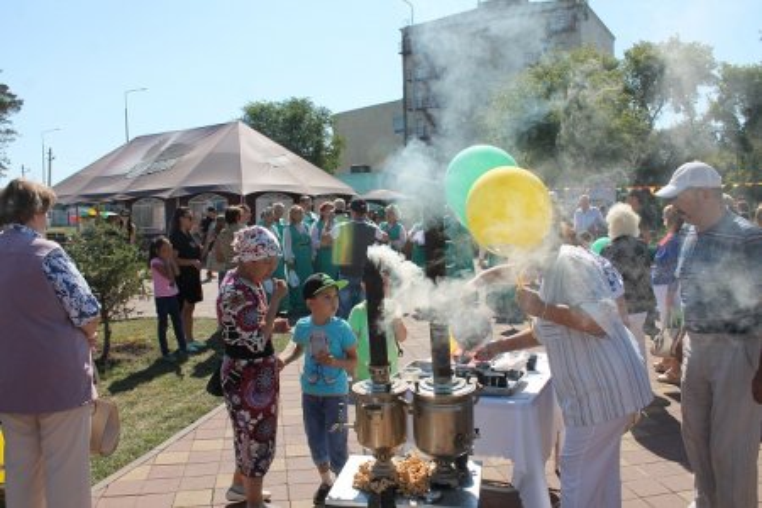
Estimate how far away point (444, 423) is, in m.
1.931
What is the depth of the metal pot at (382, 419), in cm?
195.1
